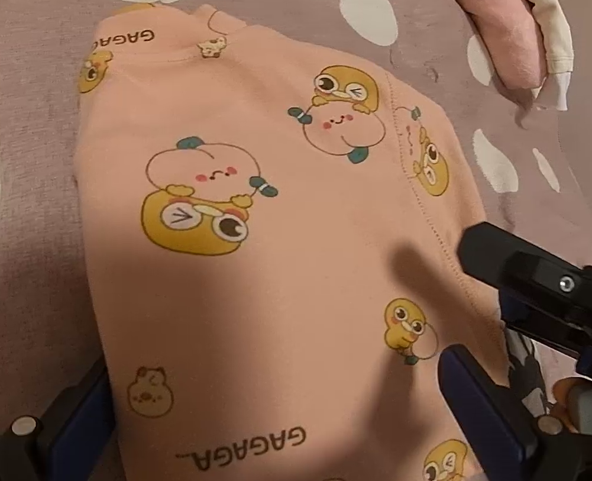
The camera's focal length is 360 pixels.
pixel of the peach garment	(269, 238)
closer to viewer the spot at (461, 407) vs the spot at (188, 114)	spot at (461, 407)
